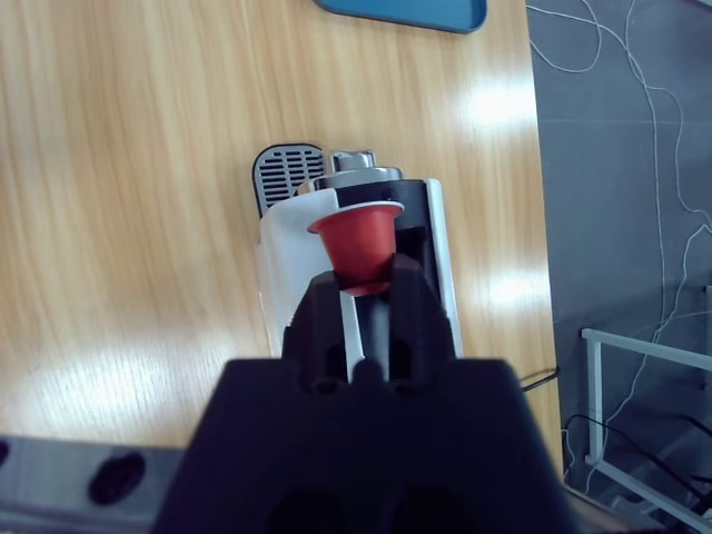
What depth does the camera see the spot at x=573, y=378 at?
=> approx. 165.7 centimeters
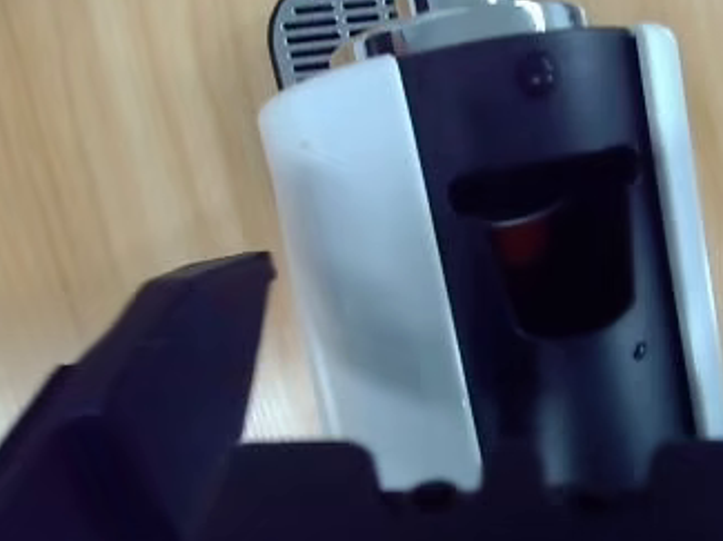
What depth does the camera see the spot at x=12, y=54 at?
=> approx. 31.8 centimeters
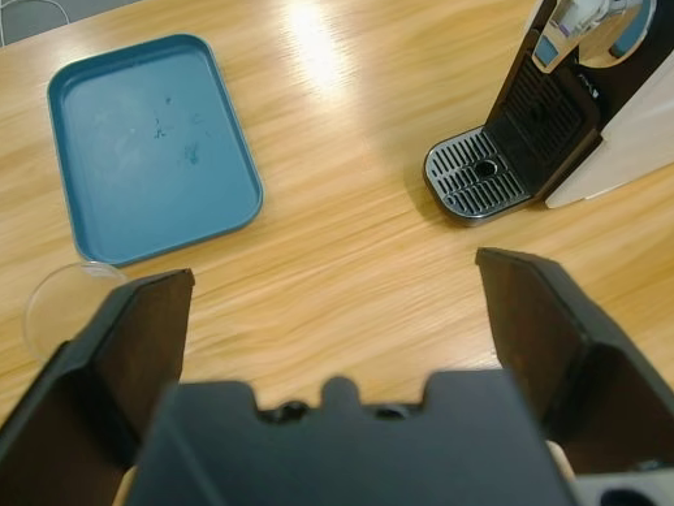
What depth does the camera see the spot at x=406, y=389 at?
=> approx. 30.3 centimeters
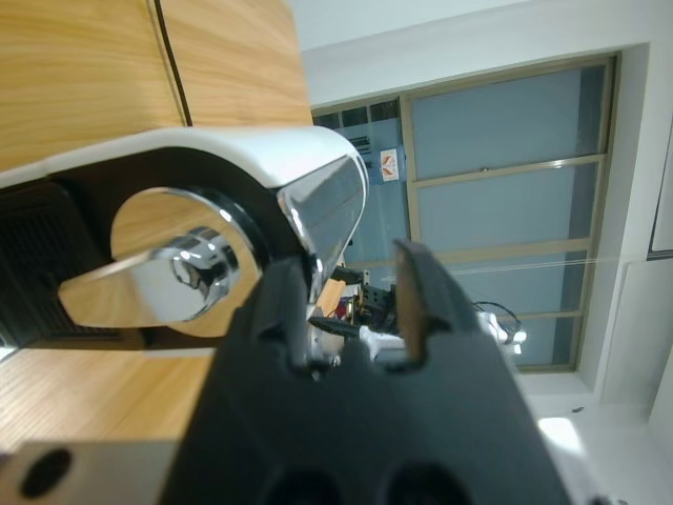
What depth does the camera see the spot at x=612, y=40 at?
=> approx. 148.7 centimeters
